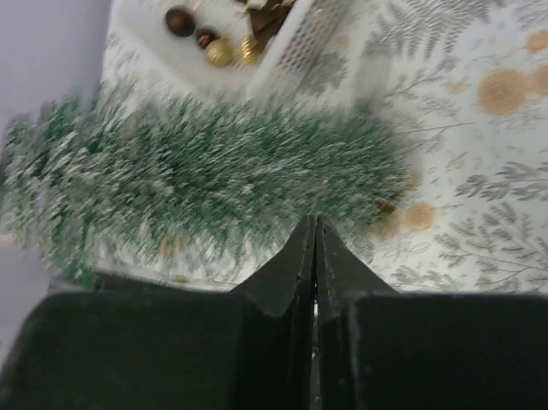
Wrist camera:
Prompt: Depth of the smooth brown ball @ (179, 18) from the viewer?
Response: Approximately 58.3cm.

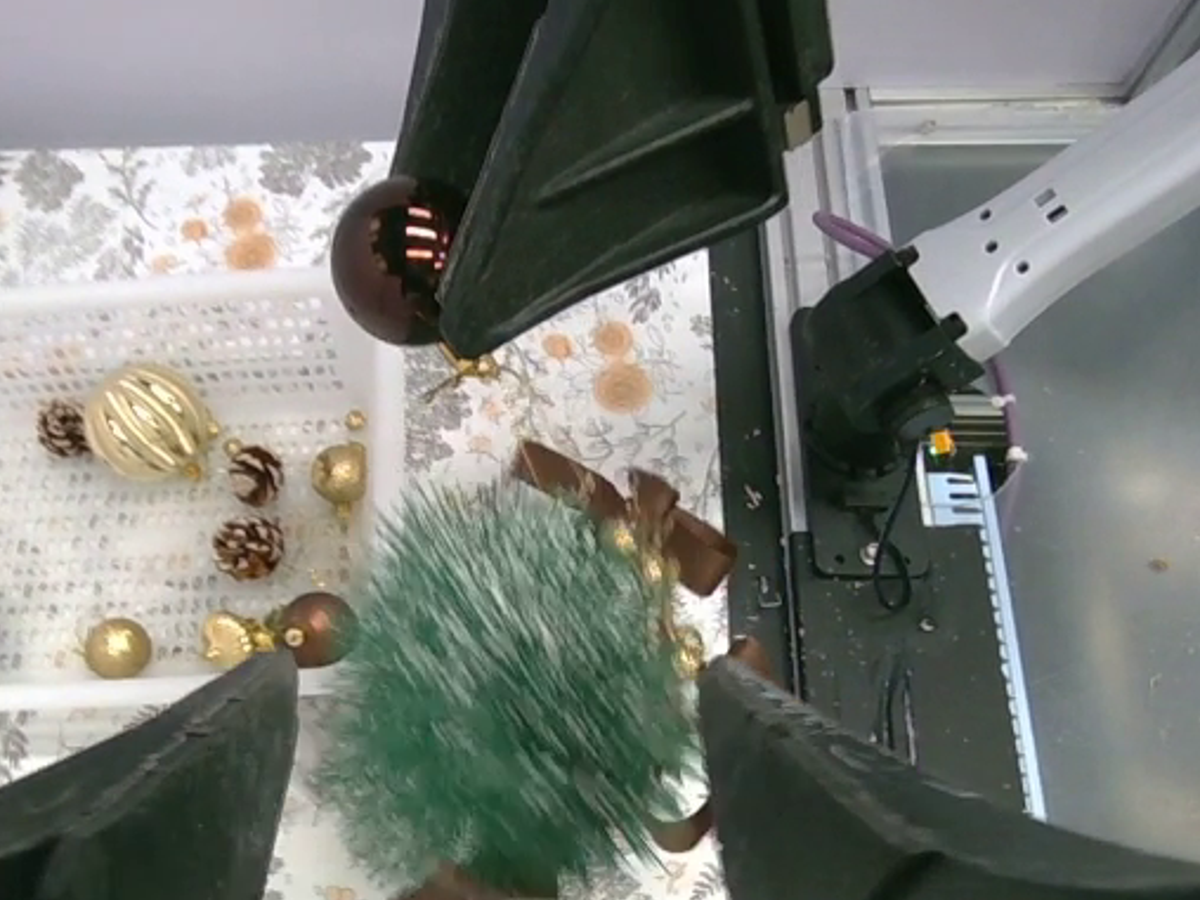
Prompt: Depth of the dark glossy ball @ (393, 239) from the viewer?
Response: Approximately 19.5cm.

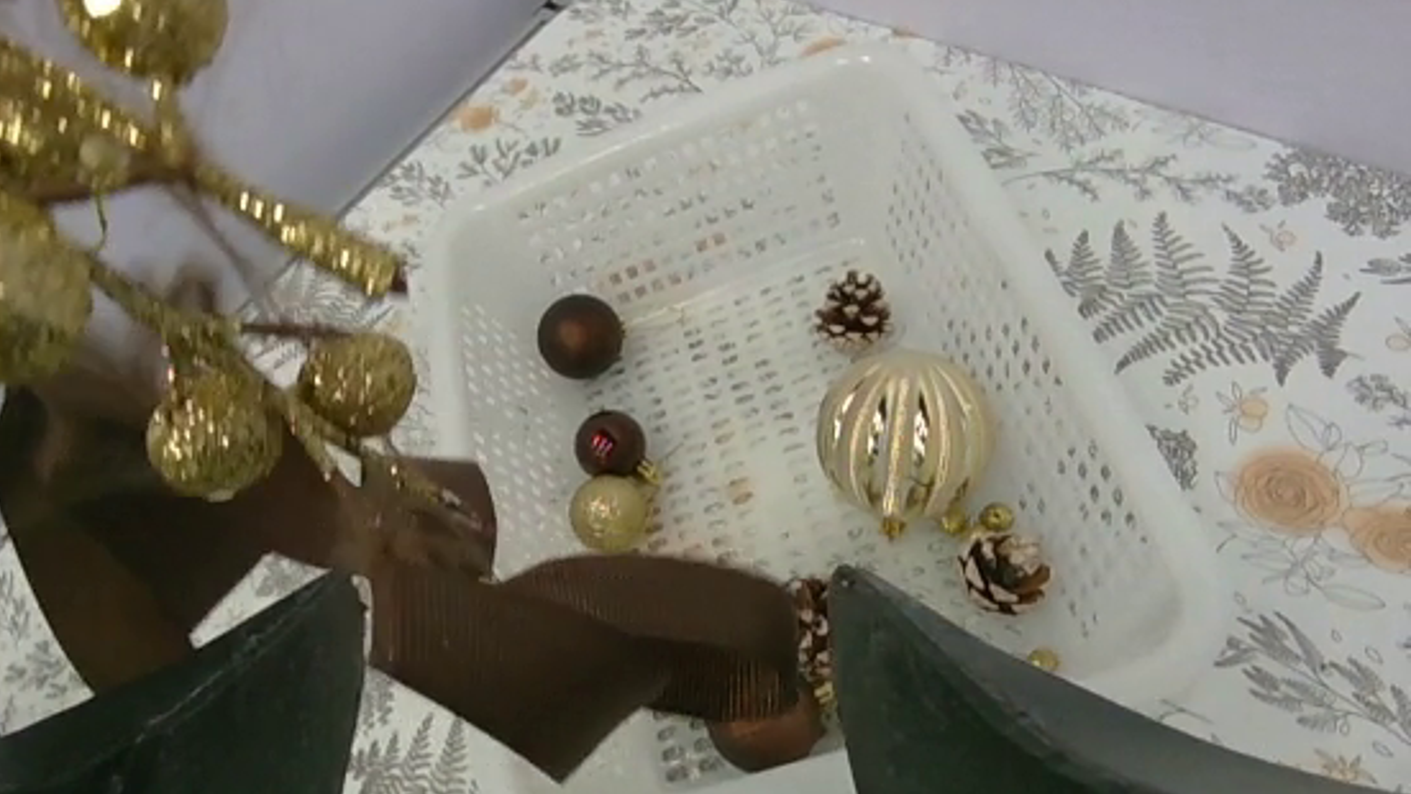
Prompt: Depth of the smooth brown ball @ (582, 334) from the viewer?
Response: Approximately 54.2cm.

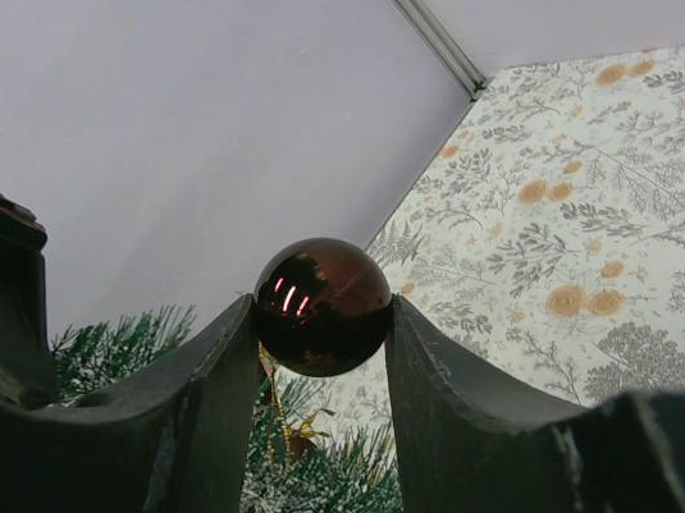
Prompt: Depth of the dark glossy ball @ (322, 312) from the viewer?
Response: Approximately 11.9cm.

